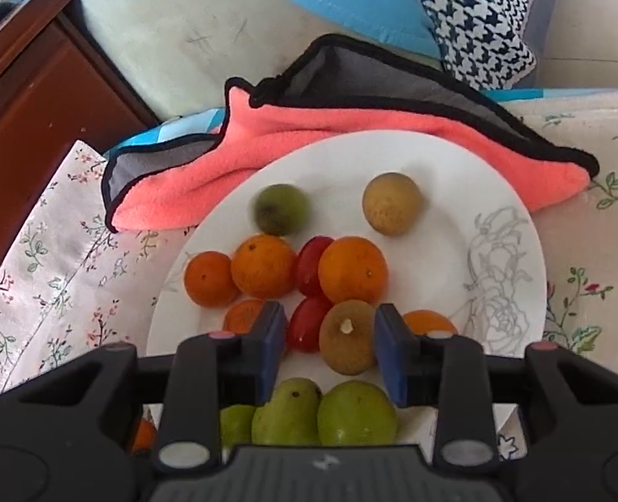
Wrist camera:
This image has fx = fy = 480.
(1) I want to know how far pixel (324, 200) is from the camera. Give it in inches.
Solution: It's 10 in away.
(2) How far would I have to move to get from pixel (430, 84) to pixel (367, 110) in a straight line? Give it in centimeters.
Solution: approx 5 cm
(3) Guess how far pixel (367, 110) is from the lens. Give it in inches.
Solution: It's roughly 10 in from the lens.
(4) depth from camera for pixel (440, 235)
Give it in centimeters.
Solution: It's 21 cm away.
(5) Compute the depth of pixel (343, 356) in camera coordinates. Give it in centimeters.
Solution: The depth is 19 cm.
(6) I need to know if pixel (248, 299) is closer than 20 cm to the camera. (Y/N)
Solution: N
